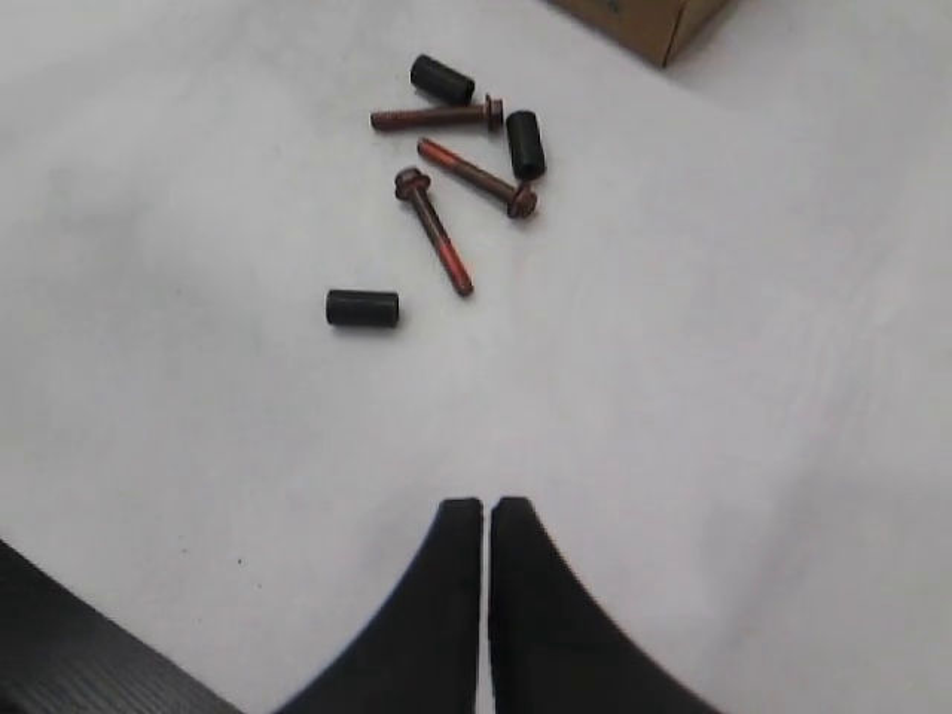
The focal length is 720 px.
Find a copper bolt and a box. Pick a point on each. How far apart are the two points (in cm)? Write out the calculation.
Copper bolt: at (487, 112), depth ~ 40.0 cm
Box: at (656, 29), depth ~ 41.1 cm
Offset in the image plane ~ 10.8 cm
Depth offset = 41.1 - 40.0 = 1.1 cm
Total distance = sqrt(offset in the image plane**2 + depth offset**2) = sqrt(10.8**2 + 1.1**2) = 10.9 cm
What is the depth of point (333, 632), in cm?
31.4
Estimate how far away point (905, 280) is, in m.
0.379
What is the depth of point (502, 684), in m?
0.095
